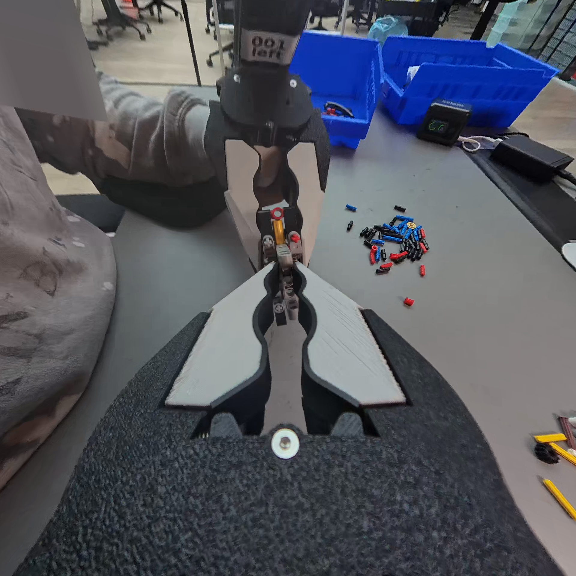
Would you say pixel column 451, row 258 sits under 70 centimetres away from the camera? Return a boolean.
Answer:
True
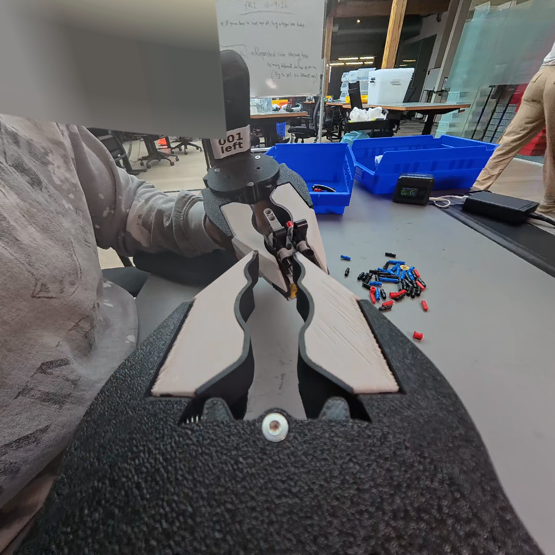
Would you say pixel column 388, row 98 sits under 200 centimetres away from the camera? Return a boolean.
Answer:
False
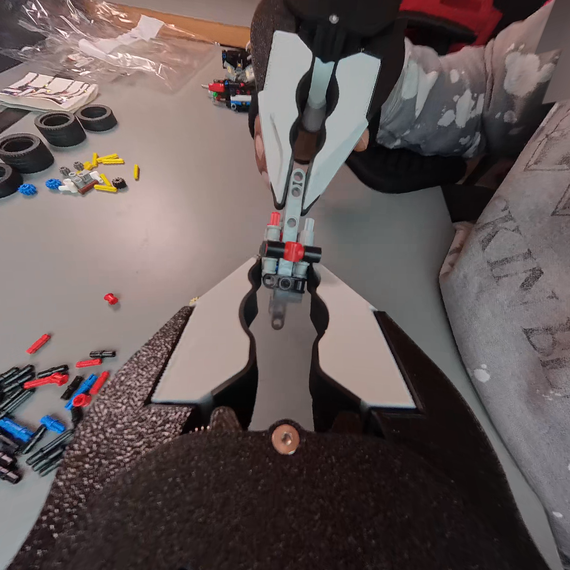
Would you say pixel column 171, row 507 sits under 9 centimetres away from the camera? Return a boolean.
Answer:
True
